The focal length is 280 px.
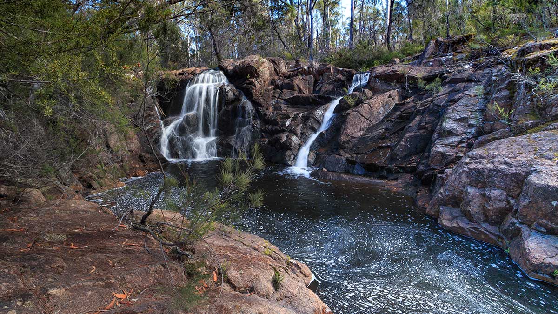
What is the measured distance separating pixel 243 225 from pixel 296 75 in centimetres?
1362

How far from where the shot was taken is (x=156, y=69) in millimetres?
4535

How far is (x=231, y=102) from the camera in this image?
53.7ft

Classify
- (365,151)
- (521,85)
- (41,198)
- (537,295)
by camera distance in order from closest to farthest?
1. (537,295)
2. (41,198)
3. (521,85)
4. (365,151)

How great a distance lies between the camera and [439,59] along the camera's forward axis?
1353cm

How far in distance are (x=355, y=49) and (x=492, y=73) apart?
11.8 meters

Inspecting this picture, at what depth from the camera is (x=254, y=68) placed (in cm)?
1709

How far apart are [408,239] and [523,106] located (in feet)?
16.4

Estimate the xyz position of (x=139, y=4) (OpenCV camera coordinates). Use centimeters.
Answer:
(-156, -171, 313)

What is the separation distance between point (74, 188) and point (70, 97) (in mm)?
6095

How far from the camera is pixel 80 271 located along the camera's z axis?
2617mm

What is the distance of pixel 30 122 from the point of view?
4465 mm

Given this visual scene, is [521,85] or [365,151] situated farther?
[365,151]

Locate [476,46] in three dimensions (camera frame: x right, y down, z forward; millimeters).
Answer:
(8035, -4486, 11398)

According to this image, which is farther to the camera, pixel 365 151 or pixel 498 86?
pixel 365 151

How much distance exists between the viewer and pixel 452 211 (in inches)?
255

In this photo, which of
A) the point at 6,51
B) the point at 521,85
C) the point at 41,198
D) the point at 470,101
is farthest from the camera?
the point at 470,101

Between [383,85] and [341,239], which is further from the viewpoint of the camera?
[383,85]

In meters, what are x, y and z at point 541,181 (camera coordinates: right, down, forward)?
(4.59, 0.43, 4.91)

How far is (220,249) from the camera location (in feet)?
12.8

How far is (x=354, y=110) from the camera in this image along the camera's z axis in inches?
507

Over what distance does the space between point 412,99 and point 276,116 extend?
22.2 feet

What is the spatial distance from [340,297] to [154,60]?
4.71 metres
